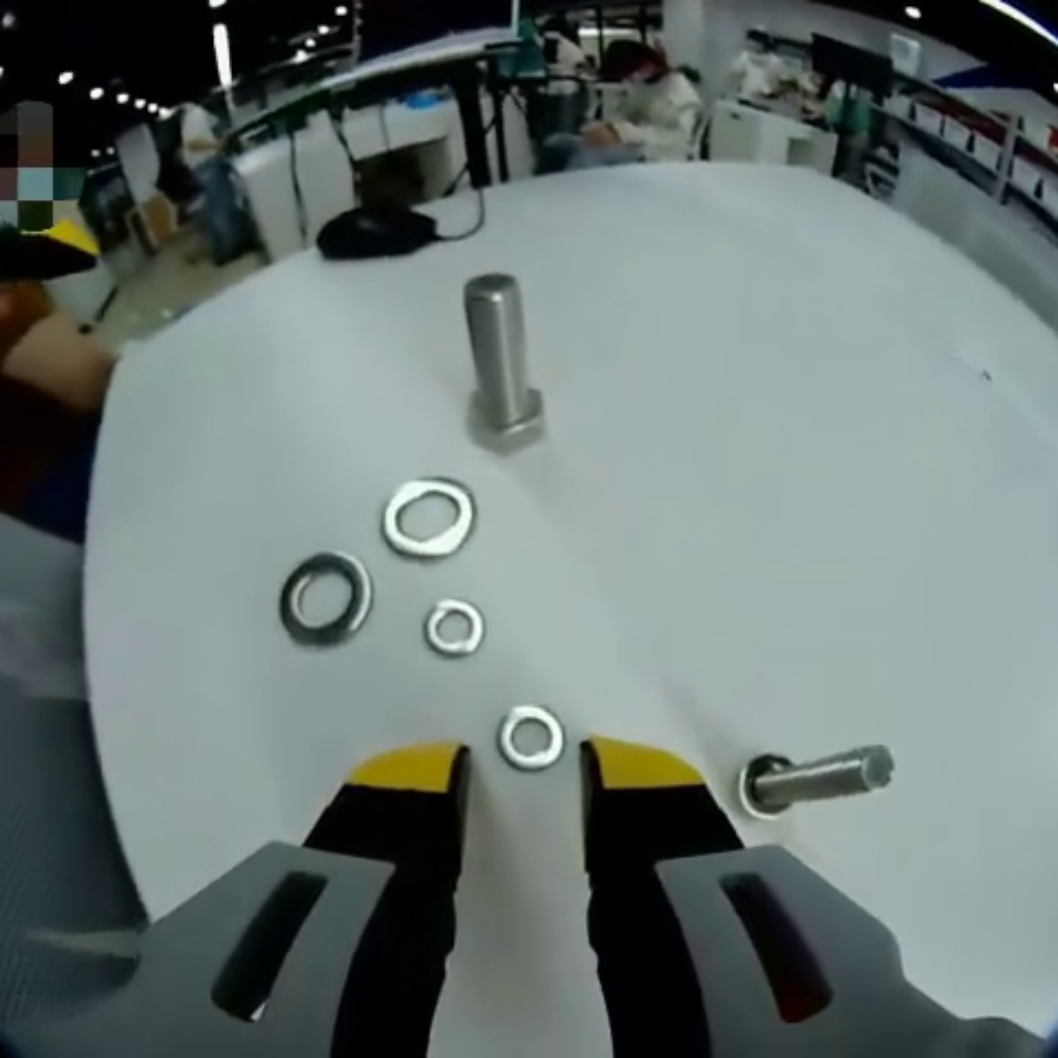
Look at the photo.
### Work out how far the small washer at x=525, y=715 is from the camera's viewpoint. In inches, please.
That's 5.1 inches.

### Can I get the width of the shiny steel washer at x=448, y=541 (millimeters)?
Maybe 34 millimeters.

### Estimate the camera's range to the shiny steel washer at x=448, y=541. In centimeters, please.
Estimated at 16.4 centimeters.

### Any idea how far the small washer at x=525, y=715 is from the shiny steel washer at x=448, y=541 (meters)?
Around 0.067 meters.

